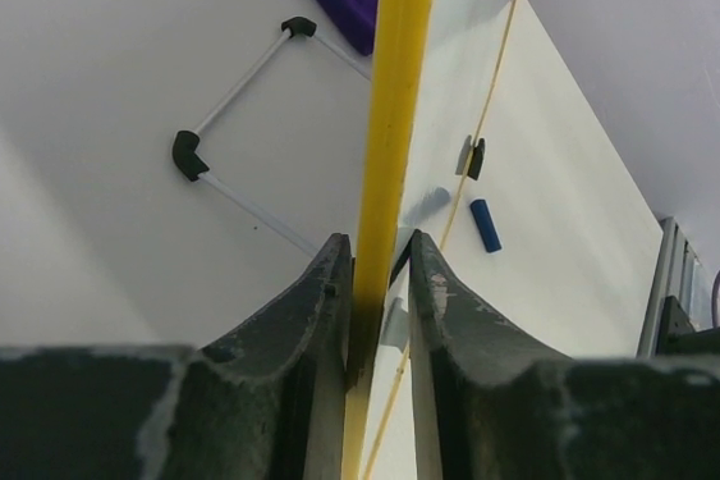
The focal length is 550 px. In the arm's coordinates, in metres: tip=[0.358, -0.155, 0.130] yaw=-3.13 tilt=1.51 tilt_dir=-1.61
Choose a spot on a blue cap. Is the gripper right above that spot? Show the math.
Blue cap: pixel (485, 225)
Going straight down, the gripper lands at: (178, 350)
Offset right in the picture ≈ 0.220 m
Offset up in the picture ≈ 0.141 m
Picture right, in the arm's axes = (cos(yaw), sin(yaw)) = (cos(-3.13), sin(-3.13)) = (-1.000, -0.012)
Picture up, in the arm's axes = (-sin(yaw), cos(yaw)) = (0.012, -1.000)
Move = offset right × picture right + offset up × picture up = 0.220 × (-1.000, -0.012) + 0.141 × (0.012, -1.000) = (-0.218, -0.144) m
New position = tip + move = (0.358, -0.155) + (-0.218, -0.144) = (0.140, -0.299) m
Length of the move = √((-0.218)² + (-0.144)²) = 0.261 m
Lined up (within 0.02 m)? 0.261 ≥ 0.02, so no
